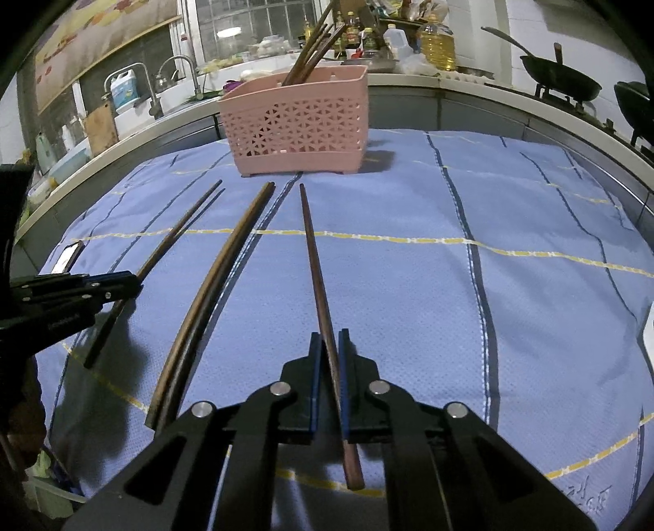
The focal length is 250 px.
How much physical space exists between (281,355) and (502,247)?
172 mm

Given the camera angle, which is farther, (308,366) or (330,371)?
(330,371)

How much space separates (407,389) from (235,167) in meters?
0.34

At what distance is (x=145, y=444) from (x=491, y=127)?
2.934 ft

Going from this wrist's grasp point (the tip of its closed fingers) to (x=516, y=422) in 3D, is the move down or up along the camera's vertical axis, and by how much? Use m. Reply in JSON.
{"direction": "down", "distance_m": 0.033}

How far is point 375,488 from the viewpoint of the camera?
7.8 centimetres

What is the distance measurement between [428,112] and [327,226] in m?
0.82

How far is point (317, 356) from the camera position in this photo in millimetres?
99

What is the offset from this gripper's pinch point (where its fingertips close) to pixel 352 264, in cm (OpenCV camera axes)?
(1.4, -4.6, 3.4)

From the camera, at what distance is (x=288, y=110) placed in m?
0.21

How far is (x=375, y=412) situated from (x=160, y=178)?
0.47m

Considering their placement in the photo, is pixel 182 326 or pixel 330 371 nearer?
pixel 330 371

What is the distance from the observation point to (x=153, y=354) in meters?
0.13

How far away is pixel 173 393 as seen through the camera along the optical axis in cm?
11.2

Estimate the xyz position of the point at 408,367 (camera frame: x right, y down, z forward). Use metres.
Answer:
(0.039, 0.043, 0.113)

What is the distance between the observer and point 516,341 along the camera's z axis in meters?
0.11

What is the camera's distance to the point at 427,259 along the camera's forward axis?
0.16 meters

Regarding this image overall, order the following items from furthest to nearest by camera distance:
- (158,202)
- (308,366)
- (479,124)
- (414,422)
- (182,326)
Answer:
(479,124), (158,202), (182,326), (308,366), (414,422)

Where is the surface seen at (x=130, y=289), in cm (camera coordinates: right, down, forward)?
(-16.4, 0.9, 16.0)

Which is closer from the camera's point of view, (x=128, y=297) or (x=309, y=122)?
(x=128, y=297)

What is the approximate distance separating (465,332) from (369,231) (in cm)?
10.1

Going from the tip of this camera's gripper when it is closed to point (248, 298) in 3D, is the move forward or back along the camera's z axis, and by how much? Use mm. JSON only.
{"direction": "forward", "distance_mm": 26}

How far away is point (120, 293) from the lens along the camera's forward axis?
0.15 metres

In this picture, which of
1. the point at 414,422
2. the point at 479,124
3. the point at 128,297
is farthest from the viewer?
the point at 479,124

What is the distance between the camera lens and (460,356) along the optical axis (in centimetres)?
11.1

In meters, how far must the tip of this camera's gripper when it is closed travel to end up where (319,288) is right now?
0.04

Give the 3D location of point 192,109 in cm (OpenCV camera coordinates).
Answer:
(-38.5, -47.7, 50.7)
